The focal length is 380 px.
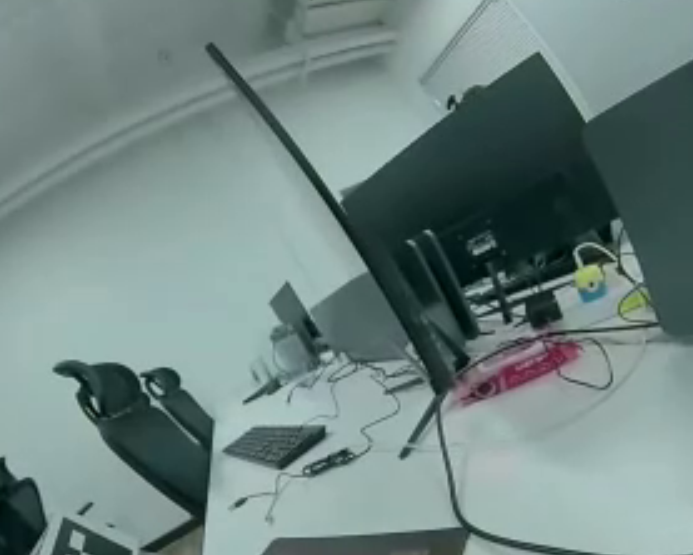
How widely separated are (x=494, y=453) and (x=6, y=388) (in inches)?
123.73

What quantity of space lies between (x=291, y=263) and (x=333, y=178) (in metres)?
0.854

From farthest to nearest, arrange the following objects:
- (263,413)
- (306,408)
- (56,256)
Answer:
(56,256), (263,413), (306,408)

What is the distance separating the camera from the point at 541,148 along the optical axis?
31.39 inches

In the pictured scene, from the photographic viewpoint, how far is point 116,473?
2.117 metres

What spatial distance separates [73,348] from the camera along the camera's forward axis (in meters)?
2.262

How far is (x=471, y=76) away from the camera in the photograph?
3.094 meters

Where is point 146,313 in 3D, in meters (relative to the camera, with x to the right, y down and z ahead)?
(-1.438, 0.205, 2.510)

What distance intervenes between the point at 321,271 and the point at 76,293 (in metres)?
1.883

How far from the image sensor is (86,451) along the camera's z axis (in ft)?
6.845

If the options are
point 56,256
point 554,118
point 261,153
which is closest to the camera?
point 554,118

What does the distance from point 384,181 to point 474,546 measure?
935 mm

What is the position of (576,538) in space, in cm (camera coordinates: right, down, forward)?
(16.6, 16.1, 20.2)

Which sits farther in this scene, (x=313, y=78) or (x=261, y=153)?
(x=313, y=78)

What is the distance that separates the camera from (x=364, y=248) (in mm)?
313

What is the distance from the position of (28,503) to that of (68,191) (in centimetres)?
234.2

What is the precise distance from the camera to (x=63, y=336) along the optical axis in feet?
7.417

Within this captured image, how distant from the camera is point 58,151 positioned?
2.230m

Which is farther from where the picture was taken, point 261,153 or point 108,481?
point 261,153

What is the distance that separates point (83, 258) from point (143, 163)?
897mm

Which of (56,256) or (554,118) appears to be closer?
(554,118)

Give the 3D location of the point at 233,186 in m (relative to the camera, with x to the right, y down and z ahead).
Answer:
(-0.865, -0.752, 3.004)

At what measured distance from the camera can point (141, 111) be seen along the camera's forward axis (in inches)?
98.48
